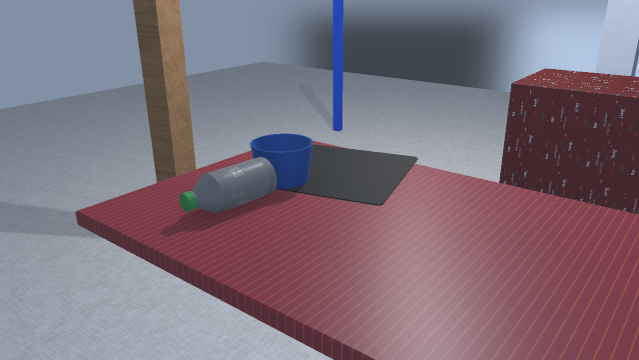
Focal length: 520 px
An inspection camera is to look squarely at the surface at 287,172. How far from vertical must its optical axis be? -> about 82 deg
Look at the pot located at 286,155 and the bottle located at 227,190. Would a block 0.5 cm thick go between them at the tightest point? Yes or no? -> yes
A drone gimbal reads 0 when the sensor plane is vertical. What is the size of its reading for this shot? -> about 21 deg
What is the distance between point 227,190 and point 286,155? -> about 13.7 cm
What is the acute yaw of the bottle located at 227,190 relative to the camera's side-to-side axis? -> about 46 deg
